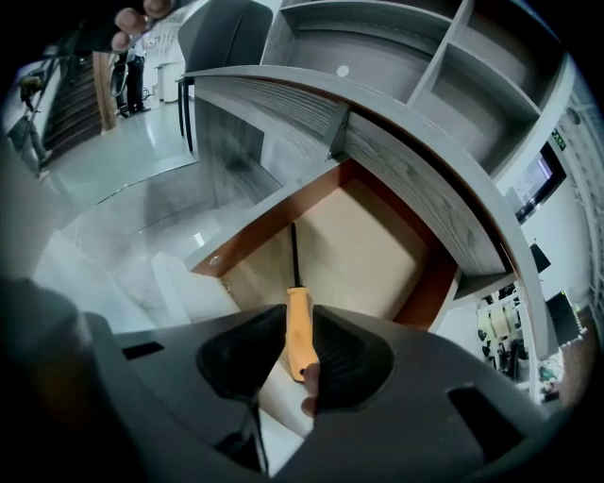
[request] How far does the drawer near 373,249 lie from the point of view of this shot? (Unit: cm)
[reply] ~17.1 cm.
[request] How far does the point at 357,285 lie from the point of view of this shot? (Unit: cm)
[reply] ~15.7 cm.
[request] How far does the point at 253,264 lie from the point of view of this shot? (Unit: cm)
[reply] ~16.2 cm.
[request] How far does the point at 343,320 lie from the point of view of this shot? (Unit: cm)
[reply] ~7.0 cm.
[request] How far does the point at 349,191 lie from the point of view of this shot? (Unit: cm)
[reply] ~20.0 cm.
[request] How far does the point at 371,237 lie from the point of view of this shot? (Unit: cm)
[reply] ~17.7 cm.
